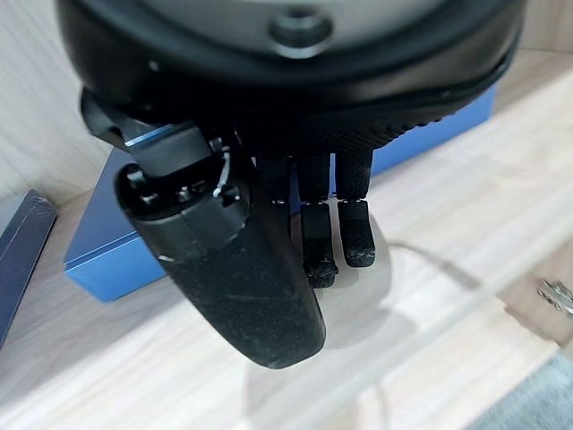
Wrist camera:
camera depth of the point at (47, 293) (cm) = 25
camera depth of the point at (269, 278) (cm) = 7
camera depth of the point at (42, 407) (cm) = 16
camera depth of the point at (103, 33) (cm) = 4
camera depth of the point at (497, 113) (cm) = 25
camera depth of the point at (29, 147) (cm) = 36
